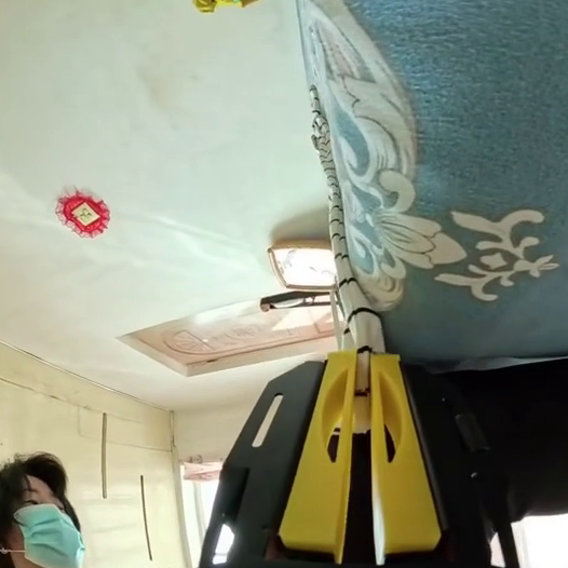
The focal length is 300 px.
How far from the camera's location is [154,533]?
3101 millimetres

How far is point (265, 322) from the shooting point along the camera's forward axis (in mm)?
2715

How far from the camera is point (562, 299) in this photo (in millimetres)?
128

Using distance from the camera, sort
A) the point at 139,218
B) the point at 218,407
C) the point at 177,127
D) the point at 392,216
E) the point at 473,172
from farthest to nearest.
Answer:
1. the point at 218,407
2. the point at 139,218
3. the point at 177,127
4. the point at 392,216
5. the point at 473,172

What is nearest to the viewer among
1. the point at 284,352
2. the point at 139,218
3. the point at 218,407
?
the point at 139,218

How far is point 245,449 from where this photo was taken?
0.074 m

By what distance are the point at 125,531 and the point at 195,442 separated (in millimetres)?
1723

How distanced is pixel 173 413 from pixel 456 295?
5.160m

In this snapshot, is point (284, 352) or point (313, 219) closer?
point (313, 219)

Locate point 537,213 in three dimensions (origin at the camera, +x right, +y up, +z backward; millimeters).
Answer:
(93, 34, -90)

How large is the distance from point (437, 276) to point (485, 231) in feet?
0.130

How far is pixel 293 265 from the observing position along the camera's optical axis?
5.897 ft

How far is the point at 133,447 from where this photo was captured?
3.507 m

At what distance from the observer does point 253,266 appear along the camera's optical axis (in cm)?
192.8

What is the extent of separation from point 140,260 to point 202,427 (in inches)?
132.75

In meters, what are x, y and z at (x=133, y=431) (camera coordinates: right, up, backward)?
(-2.158, -1.828, -3.622)

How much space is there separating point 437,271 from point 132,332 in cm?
275.6

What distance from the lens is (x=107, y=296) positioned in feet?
6.665

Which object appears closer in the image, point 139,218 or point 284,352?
point 139,218

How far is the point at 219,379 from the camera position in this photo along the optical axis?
11.779 ft

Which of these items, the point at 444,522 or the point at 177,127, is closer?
the point at 444,522

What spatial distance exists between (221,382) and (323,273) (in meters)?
2.500

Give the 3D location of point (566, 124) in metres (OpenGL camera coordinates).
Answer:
(0.078, 0.056, -0.061)
